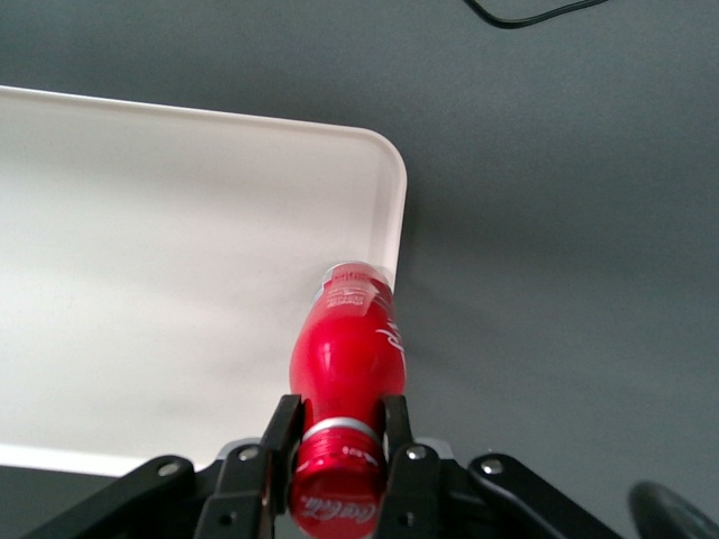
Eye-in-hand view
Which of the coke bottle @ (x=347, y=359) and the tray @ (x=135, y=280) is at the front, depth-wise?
coke bottle
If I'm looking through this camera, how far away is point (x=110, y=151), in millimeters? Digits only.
296
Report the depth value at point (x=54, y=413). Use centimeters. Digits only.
31.9
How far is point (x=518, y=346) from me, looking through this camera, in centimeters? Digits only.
31.5
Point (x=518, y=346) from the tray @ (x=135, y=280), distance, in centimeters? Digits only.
28.0
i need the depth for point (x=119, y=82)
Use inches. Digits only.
11.4
